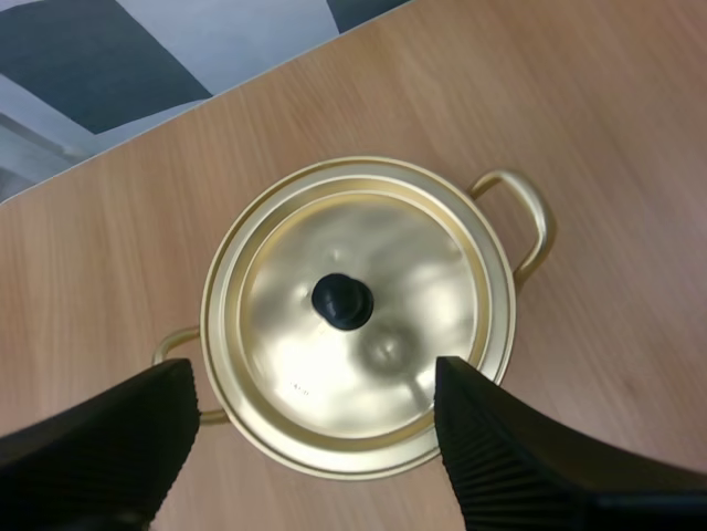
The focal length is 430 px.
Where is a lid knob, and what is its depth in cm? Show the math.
Position in the image: (343, 299)
Edge pixels: (321, 280), (366, 321)
Size in pixels = sqrt((366 - 321)^2 + (321 - 280)^2) = 61 px
Actual size: about 3.0 cm
Depth = focal length * actual size / size in pixels = 430 * 3.0 / 61 = 21.1 cm
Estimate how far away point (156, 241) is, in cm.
36.6
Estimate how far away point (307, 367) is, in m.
0.233
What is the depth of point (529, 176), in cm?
30.0
